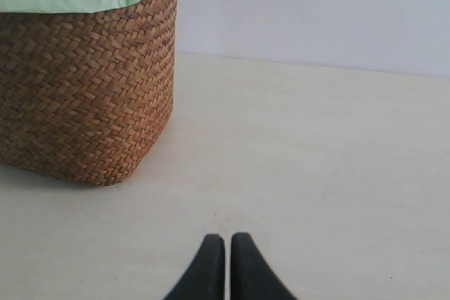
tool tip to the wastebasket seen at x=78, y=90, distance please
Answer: 23.1 cm.
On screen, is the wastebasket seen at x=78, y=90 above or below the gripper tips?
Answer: Above.
